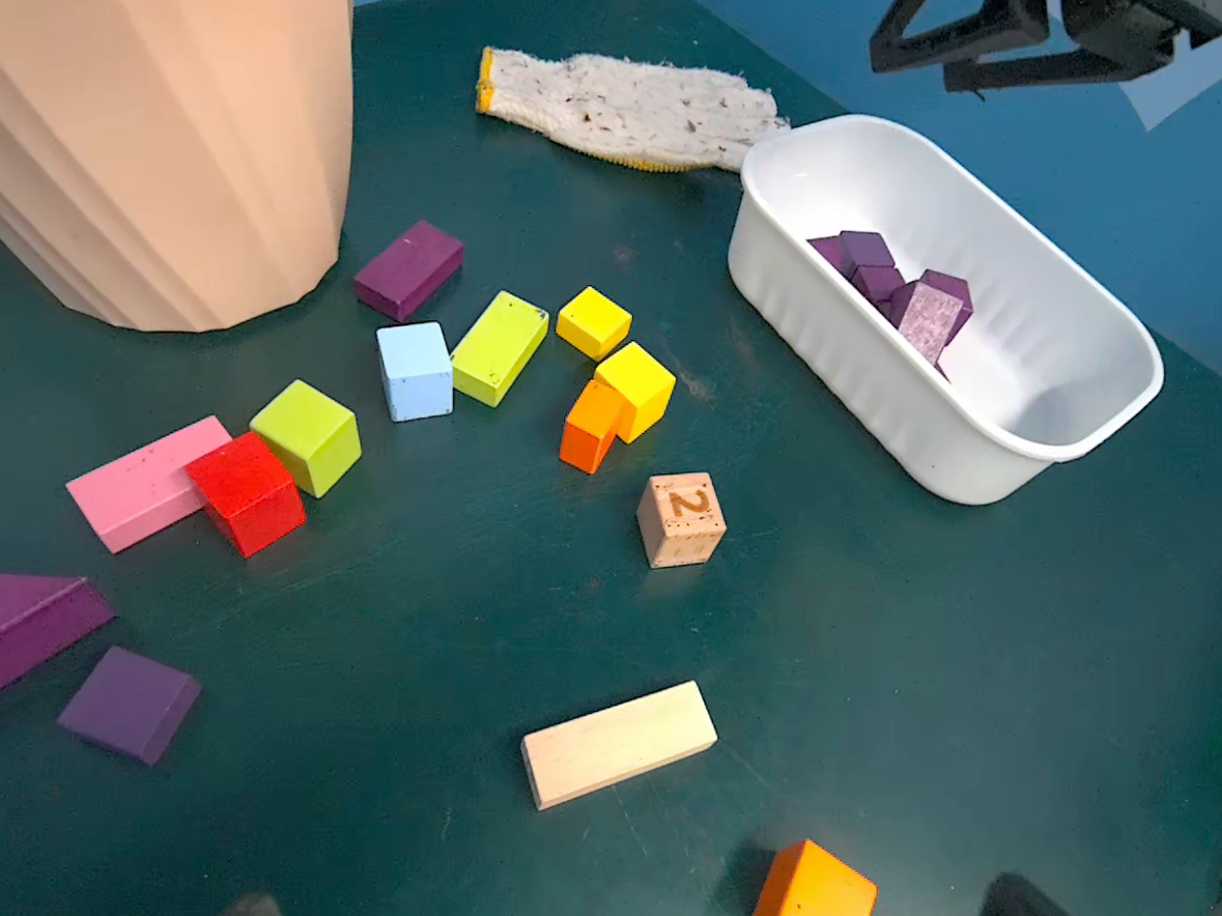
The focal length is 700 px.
the numbered wooden cube at 678,499 width:
37 mm
